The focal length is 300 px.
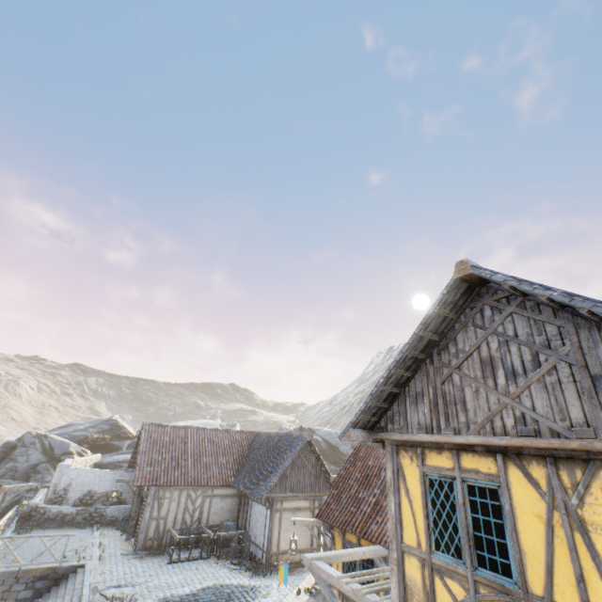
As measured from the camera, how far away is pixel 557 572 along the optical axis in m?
4.05

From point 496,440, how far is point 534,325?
1.94m

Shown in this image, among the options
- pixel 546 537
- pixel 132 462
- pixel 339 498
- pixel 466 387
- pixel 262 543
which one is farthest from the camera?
pixel 132 462

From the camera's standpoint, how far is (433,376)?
20.2 ft

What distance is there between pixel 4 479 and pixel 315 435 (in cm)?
2836

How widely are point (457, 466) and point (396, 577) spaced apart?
105 inches

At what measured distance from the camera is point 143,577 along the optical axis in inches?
503

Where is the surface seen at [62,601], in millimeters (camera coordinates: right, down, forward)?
(-9184, 11576, 11594)

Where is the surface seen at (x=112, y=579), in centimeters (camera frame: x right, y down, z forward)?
(-773, 1144, 1234)

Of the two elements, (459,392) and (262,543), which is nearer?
(459,392)

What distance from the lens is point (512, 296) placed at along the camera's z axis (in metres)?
5.27

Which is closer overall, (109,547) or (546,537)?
(546,537)

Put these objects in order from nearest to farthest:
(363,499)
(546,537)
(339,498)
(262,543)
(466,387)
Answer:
1. (546,537)
2. (466,387)
3. (363,499)
4. (339,498)
5. (262,543)

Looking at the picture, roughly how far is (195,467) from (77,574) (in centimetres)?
636

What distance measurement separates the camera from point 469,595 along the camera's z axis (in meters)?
4.80

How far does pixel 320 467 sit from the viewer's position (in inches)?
679

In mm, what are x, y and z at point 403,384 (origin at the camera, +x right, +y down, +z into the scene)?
(2258, 1842, 6660)

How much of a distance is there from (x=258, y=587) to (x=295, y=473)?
4837mm

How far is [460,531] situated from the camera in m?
5.18

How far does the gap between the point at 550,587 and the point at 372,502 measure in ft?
25.5

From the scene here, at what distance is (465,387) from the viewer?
5.54m

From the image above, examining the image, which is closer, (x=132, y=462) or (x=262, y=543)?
(x=262, y=543)

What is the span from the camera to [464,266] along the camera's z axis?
5453 millimetres
